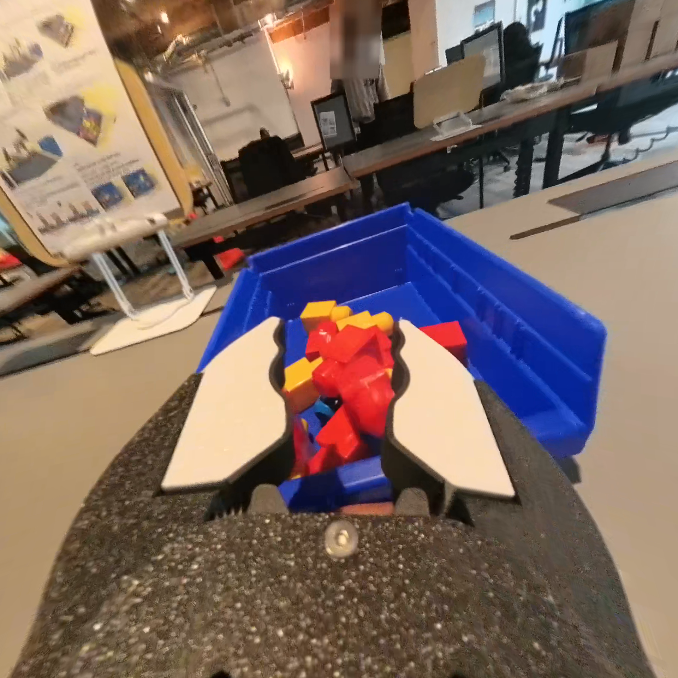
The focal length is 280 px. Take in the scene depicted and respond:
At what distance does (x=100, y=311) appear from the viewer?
307.4cm

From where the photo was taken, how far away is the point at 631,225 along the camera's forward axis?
0.392 m

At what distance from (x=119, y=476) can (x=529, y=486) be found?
88 mm

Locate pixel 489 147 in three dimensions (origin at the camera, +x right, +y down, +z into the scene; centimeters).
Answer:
(80.1, -101.9, 151.0)

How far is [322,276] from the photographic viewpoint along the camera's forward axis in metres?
0.381

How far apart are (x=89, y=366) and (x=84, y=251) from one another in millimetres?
215

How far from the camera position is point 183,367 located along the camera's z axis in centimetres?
40.4

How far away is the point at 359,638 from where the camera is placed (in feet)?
0.127

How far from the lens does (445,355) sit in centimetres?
10.0

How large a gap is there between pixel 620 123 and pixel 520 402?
2477mm

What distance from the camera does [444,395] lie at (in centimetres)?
8.2

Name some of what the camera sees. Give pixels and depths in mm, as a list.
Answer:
- smooth blue plastic bin [513, 330]: 183 mm
- matt beige table [73, 422]: 379 mm

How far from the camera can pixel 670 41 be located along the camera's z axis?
4.842 ft

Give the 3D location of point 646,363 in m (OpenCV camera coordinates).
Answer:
(0.243, 0.019, 0.225)

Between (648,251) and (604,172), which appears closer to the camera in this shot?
(648,251)

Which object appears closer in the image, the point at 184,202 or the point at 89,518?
the point at 89,518

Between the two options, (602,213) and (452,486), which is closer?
(452,486)

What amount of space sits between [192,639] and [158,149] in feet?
2.038
